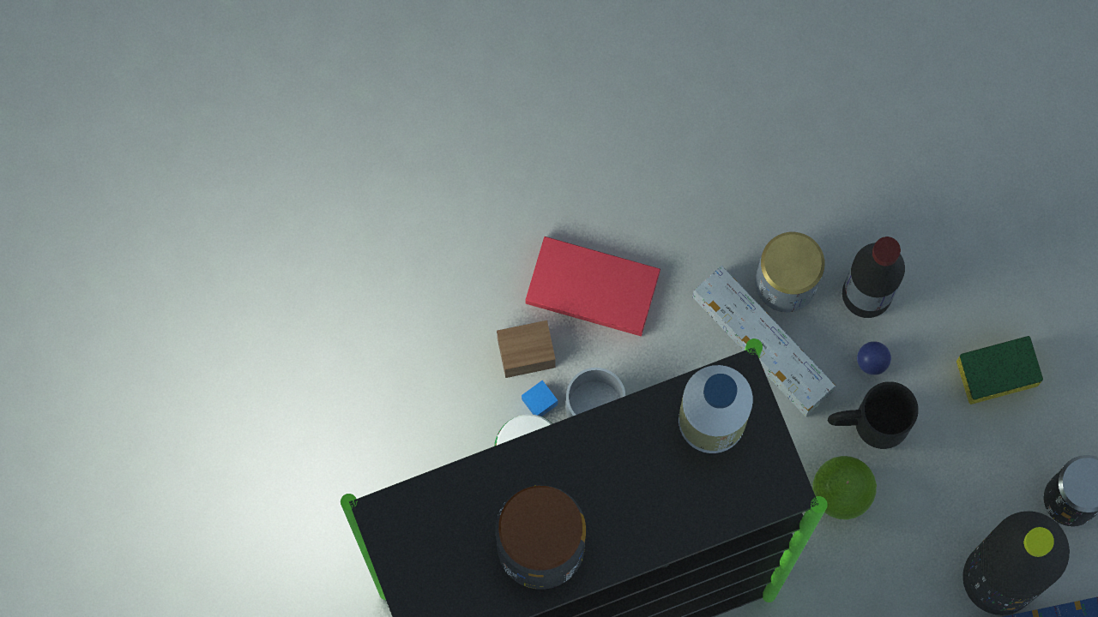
camera distance: the mug at <882, 415> less than the jar at <540, 536>? Answer yes or no.
Answer:
no
how far the bottle at <1016, 563> from the spot at <877, 422>
Answer:
~0.35 metres
need distance the box at <593, 286> to the spot at <238, 344>
Answer:
~0.42 metres
How far is the spot at <691, 360> located from the mug at <882, 415>?
Answer:
~0.23 metres
